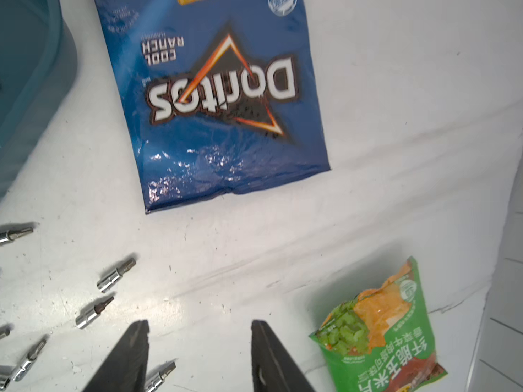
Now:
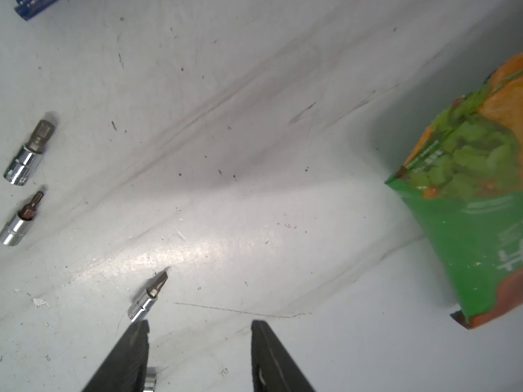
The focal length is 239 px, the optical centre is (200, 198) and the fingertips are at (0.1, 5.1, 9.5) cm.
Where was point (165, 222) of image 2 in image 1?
[182, 329]
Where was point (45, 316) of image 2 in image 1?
[76, 381]
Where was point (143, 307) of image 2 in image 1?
[154, 386]
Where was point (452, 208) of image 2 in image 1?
[337, 358]
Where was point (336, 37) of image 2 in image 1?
[294, 252]
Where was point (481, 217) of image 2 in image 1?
[350, 365]
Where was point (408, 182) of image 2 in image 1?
[319, 339]
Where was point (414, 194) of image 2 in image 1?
[321, 345]
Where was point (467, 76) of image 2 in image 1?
[352, 282]
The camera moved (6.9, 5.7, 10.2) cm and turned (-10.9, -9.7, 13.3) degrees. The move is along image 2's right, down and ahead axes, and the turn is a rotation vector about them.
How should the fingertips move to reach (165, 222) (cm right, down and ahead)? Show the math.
Match in image 1: (182, 329)
Lens distortion: small
With the camera's turn undone = (182, 329) rotated by (10.9, 9.7, -13.3) degrees = (246, 272)
Disparity in x = 246 - 165 = 81 px
Pixels from centre = 246 - 200 = 46 px
Depth = (focal length * move right - pixels from centre * move ahead) / disparity = (239 * 6.9 - 46 * 10.2) / 81 = (1649.1 - 469.2) / 81 = 1179.9 / 81 = 14.6 cm
Right of the camera = (x - centre x) * depth / focal length = (165 - 200) * 14.6 / 239 = -2.1 cm
Down from the camera = (y - centre y) * depth / focal length = (222 - 198) * 14.6 / 239 = 1.5 cm
Offset = (right, down, depth) - fingertips = (-2.1, 1.5, 14.6) - (0.1, 5.1, 9.5) = (-2.2, -3.6, 5.1) cm
Would closing now pinch that exact spot? no
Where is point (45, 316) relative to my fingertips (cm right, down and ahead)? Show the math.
Match in image 1: (76, 381)
Lens distortion: small
With the camera's turn undone = (76, 381) rotated by (10.9, 9.7, -13.3) degrees = (167, 325)
Disparity in x = 167 - 45 = 122 px
Pixels from centre = 167 - 200 = -33 px
Depth = (focal length * move right - pixels from centre * move ahead) / disparity = (239 * 6.9 - (-33) * 10.2) / 122 = (1649.1 - (-336.6)) / 122 = 1985.7 / 122 = 16.3 cm
Right of the camera ~ -10.6 cm
Down from the camera ~ 7.5 cm
Offset = (right, down, depth) - fingertips = (-10.6, 7.5, 16.3) - (0.1, 5.1, 9.5) = (-10.7, 2.4, 6.8) cm
Would closing now pinch that exact spot? no
